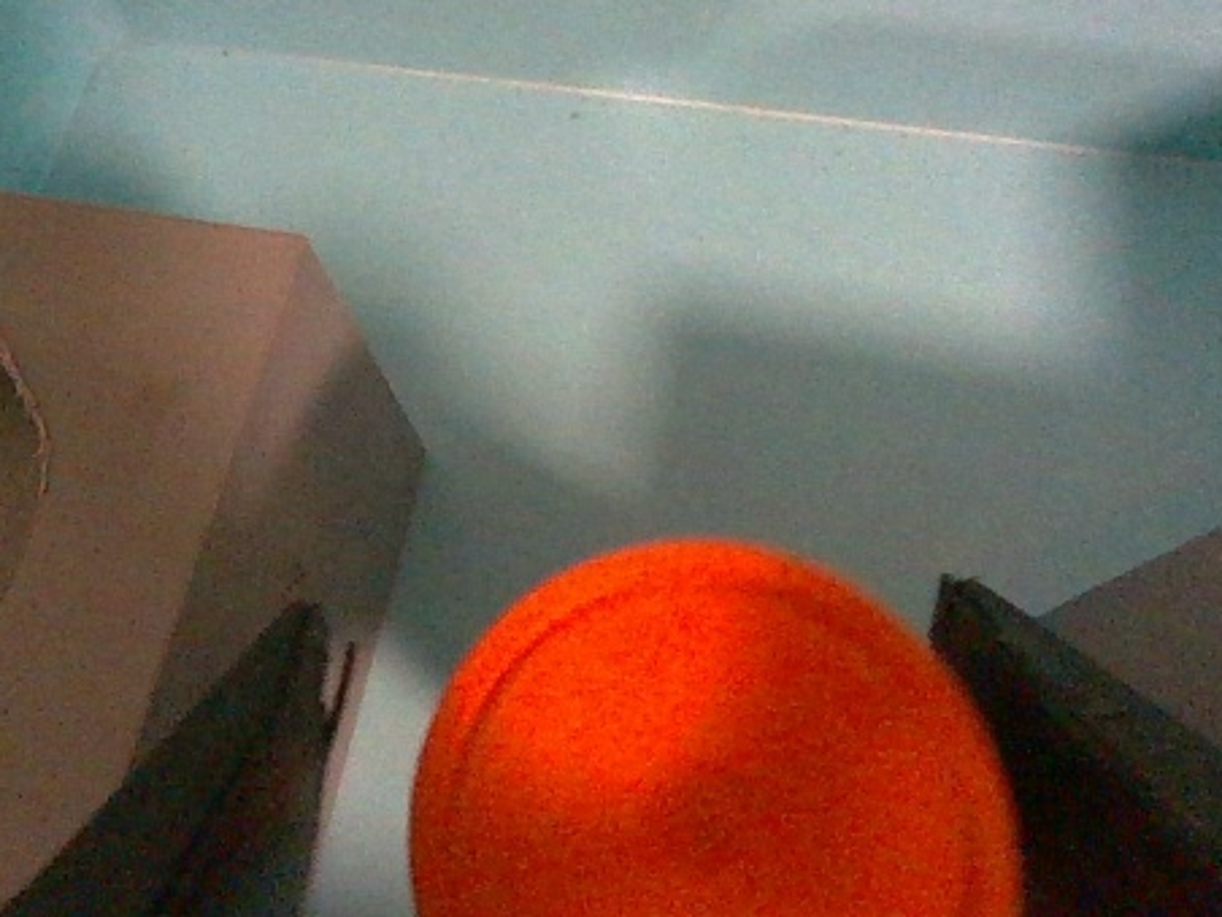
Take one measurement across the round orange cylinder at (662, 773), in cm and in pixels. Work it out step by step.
Real span ≈ 4.3 cm
Opposite edges: (414, 773), (1001, 773)
Apparent span = 1001 - 414 = 587 px
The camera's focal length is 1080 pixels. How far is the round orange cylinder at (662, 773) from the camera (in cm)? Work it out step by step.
Distance = focal length · real span / apparent span = 1080 · 4.3 / 587 = 7.9 cm
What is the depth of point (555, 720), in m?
0.08
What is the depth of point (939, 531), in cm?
19.5
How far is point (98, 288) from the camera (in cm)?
13.3
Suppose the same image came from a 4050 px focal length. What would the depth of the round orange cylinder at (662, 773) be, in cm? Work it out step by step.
Distance = focal length · real span / apparent span = 4050 · 4.3 / 587 = 29.7 cm
